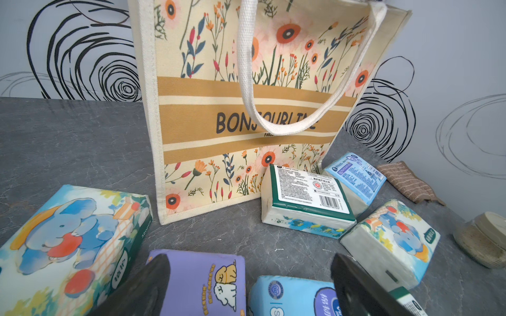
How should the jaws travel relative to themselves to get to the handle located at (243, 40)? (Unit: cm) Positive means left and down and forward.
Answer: (0.7, -10.7, 13.2)
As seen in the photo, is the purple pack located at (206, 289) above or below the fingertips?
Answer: below
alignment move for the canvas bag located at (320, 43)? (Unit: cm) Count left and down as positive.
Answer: (-9.9, -11.4)
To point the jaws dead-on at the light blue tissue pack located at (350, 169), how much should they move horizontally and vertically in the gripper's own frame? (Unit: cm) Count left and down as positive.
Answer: (-21.0, 9.7)
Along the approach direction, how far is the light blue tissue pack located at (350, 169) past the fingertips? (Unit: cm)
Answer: 26.2
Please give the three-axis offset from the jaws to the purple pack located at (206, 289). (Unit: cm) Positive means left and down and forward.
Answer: (4.1, 8.2, 3.2)
